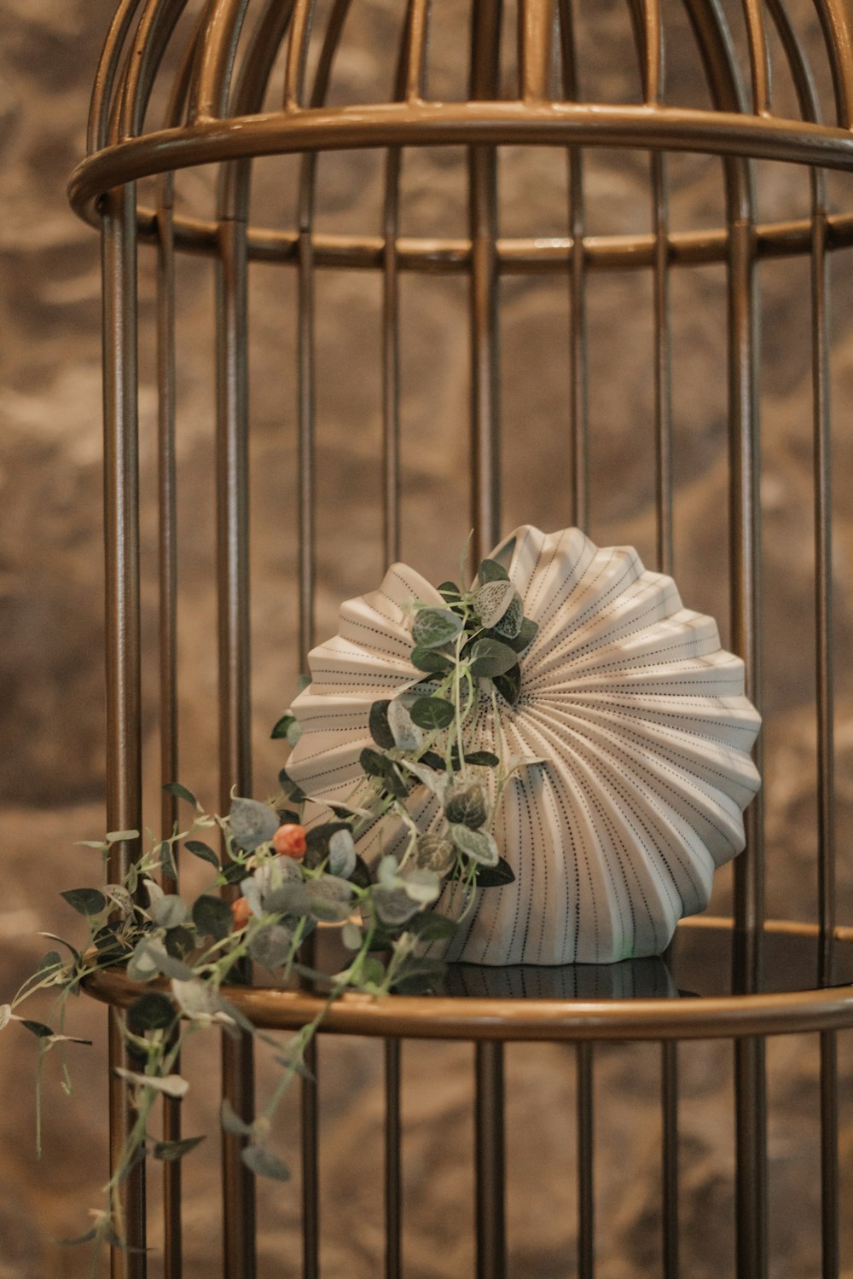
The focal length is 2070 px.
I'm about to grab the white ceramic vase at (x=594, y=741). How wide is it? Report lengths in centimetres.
21.9 centimetres
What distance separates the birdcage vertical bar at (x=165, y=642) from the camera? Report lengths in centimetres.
112.9 centimetres
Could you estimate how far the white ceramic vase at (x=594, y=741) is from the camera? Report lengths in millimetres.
1019 millimetres
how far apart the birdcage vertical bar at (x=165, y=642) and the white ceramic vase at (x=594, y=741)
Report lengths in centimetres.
25.5 centimetres
